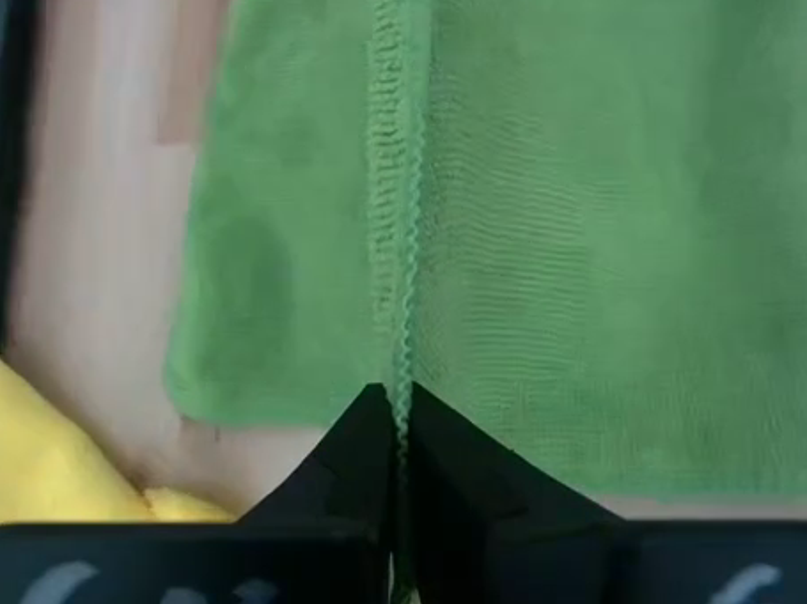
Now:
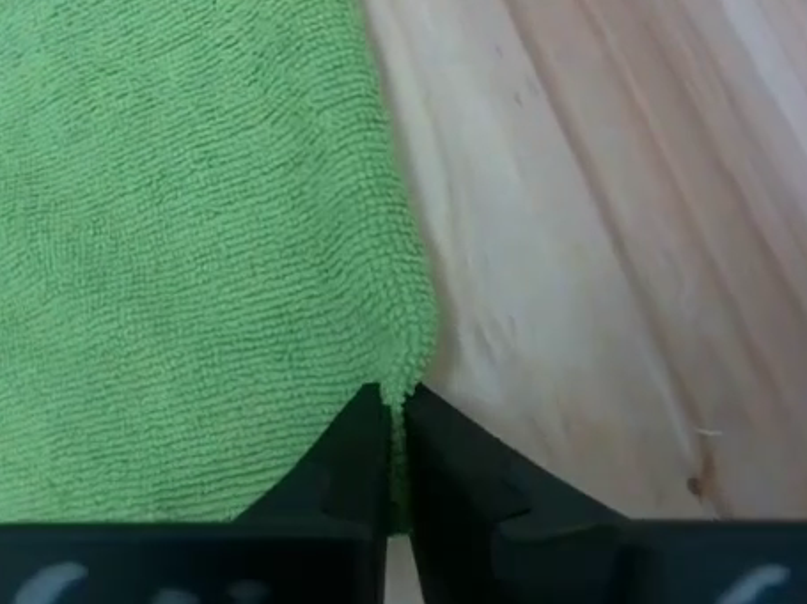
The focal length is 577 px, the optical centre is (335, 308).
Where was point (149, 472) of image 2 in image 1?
[532, 379]
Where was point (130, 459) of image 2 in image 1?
[518, 367]
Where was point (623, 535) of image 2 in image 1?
on the gripper
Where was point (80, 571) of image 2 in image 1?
on the gripper
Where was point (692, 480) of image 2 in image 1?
out of view
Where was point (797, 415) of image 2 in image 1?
out of view
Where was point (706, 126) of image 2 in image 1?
out of view
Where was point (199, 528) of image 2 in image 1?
on the gripper
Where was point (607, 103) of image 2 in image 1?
out of view
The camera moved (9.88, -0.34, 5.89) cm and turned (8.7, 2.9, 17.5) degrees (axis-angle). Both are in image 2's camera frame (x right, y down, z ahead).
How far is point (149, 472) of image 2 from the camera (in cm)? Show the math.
In image 1: (532, 379)
Lens distortion: small
With the camera's turn undone = (532, 379) rotated by (-8.7, -2.9, -17.5) degrees = (530, 408)
Shift in x = 530 − 149 = 381 px
Pixels from centre = 530 − 335 = 195 px
Depth = (focal length × move right − pixels from centre × move ahead) ÷ shift = (577 × 9.88 − 195 × 5.89) ÷ 381 = (5700.76 − 1148.55) ÷ 381 = 4552.21 ÷ 381 = 11.9 cm
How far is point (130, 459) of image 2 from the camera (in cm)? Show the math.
In image 1: (518, 367)
Lens distortion: small
With the camera's turn undone = (518, 367) rotated by (-8.7, -2.9, -17.5) degrees = (513, 400)
Shift in x = 513 − 130 = 383 px
Pixels from centre = 513 − 335 = 178 px
Depth = (focal length × move right − pixels from centre × move ahead) ÷ shift = (577 × 9.88 − 178 × 5.89) ÷ 383 = (5700.76 − 1048.42) ÷ 383 = 4652.34 ÷ 383 = 12.1 cm
